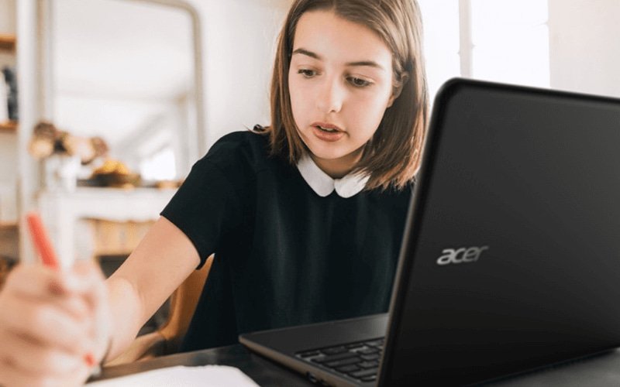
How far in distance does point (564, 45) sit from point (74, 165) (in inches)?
95.5

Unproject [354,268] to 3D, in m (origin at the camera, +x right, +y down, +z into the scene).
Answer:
(0.08, 0.14, 0.94)

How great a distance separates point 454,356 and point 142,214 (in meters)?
2.85

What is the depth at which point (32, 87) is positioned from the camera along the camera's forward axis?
278 centimetres

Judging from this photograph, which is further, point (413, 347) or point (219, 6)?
point (219, 6)

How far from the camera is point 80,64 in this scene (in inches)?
112

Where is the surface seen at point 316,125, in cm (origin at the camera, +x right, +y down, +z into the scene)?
(1, -12, 93)

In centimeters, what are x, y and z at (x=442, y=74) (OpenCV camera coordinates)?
(59, -53, 226)

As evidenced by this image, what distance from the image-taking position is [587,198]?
382 millimetres

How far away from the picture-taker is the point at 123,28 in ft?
9.66

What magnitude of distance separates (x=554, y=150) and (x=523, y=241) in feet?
0.22

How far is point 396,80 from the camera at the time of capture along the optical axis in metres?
1.00

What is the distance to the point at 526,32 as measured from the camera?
6.68ft

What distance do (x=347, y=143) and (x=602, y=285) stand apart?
1.91 ft

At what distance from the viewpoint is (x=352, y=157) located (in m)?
1.00

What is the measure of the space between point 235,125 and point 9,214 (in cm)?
141

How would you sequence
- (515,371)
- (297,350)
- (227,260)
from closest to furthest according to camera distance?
(515,371), (297,350), (227,260)

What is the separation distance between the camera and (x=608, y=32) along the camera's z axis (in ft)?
4.60

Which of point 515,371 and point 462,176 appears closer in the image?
point 462,176

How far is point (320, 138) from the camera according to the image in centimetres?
93

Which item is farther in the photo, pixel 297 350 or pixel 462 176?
pixel 297 350

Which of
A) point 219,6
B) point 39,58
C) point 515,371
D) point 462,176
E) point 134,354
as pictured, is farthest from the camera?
point 219,6

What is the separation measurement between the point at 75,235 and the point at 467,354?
2.81 m
